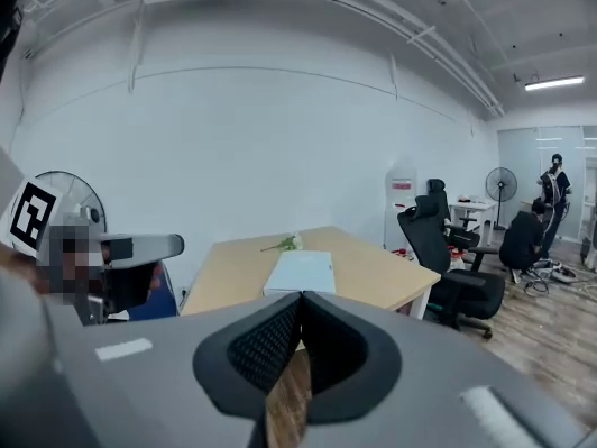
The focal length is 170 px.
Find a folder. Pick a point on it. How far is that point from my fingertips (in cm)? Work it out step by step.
Where the fingertips would meet: pixel (293, 289), depth ≈ 10.7 cm
Folder: pixel (301, 272), depth ≈ 62.4 cm
Ahead = object depth - fingertip depth = 62.4 - 10.7 = 51.7 cm
Right of the fingertips ≈ -0.3 cm
Down from the fingertips ≈ 18.4 cm
Distance = √(ahead² + right² + down²) = √(51.7² + (-0.3)² + 18.4²) = 54.9 cm
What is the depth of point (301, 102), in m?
1.245
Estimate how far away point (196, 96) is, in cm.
99.0
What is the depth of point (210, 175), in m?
1.106
